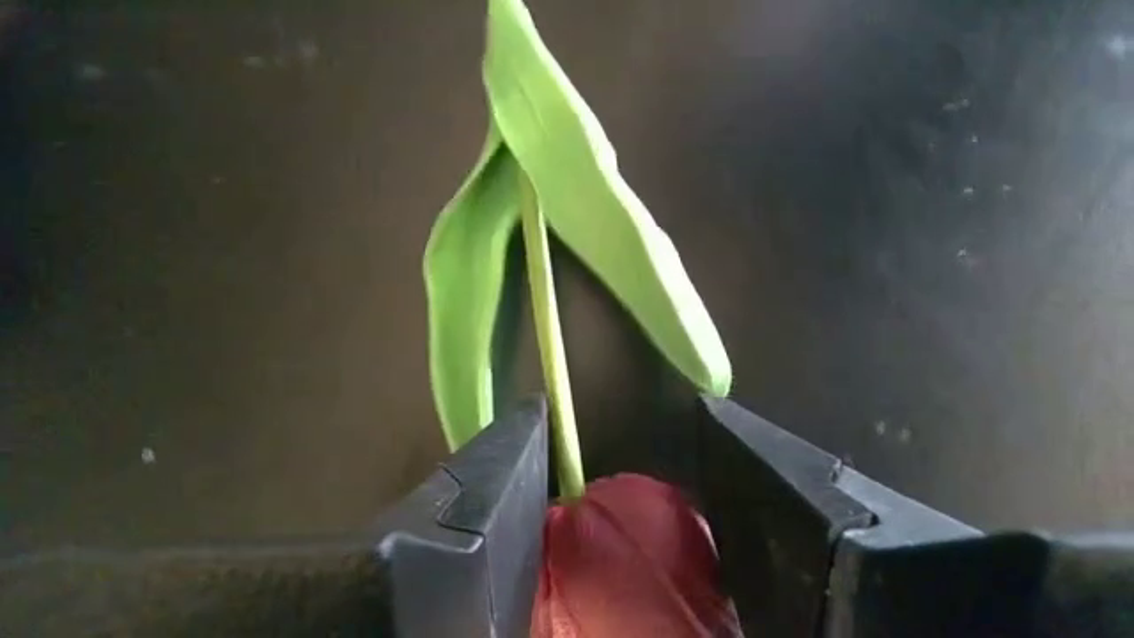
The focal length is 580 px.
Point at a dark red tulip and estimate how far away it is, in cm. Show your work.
Pixel: (631, 569)
Edge pixels: (544, 555), (716, 555)
Apparent size = 716 − 544 = 172 px
Real size ≈ 2.6 cm
Depth = focal length × real size ÷ apparent size = 580 × 2.6 ÷ 172 = 8.8 cm
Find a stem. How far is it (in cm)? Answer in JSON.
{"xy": [544, 311], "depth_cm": 10.7}
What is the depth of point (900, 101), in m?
0.128
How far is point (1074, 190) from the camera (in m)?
0.122
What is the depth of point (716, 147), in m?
0.129
